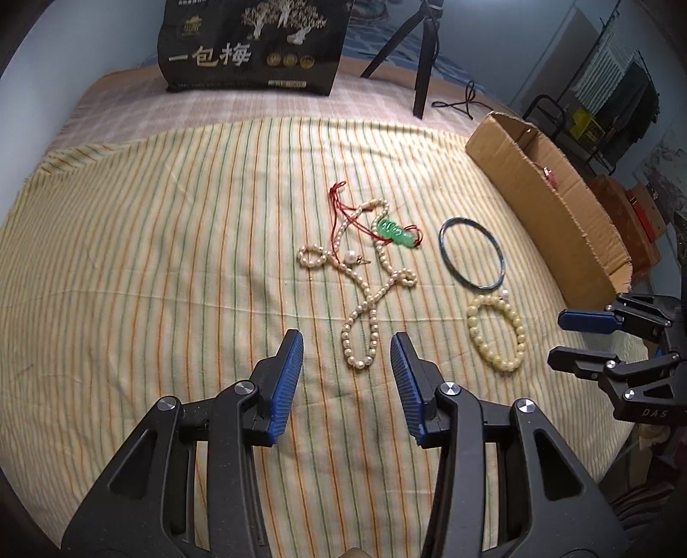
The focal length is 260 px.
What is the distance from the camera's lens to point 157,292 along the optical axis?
13.2 centimetres

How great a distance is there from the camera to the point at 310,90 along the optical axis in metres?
0.278

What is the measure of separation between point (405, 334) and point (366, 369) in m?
0.042

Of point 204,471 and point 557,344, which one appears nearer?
point 204,471

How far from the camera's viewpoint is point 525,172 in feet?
0.697

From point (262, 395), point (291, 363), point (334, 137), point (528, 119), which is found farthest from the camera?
point (528, 119)

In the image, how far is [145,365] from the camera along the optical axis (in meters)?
0.111

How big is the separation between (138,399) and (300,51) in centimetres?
35.6

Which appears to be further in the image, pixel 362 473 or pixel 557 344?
pixel 557 344

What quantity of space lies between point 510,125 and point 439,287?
28.5cm

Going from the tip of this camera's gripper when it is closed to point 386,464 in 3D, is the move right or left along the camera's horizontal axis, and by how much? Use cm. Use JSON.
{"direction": "right", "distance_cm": 2.4}

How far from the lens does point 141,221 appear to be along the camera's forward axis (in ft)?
0.483

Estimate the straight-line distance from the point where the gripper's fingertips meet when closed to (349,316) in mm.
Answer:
26

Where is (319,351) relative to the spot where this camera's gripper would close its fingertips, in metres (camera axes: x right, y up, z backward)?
(-0.013, -0.010, -0.012)

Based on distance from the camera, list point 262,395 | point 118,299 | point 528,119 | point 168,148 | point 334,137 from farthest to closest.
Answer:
point 528,119
point 334,137
point 168,148
point 118,299
point 262,395

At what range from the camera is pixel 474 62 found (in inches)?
49.69

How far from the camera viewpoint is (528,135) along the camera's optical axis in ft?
0.987

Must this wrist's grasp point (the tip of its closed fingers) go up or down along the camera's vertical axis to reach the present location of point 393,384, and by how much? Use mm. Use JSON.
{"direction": "down", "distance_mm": 32}

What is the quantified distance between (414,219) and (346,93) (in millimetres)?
224

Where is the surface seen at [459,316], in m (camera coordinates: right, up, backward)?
(0.082, -0.032, -0.173)

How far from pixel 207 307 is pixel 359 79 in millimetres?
393

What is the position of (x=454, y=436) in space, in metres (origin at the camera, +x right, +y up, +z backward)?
(0.030, -0.045, -0.057)

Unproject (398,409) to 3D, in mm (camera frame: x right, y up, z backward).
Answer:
(32, -80, -136)

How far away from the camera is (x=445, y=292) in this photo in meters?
0.180

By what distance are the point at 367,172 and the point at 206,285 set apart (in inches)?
6.26

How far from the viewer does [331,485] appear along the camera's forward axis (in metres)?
0.109
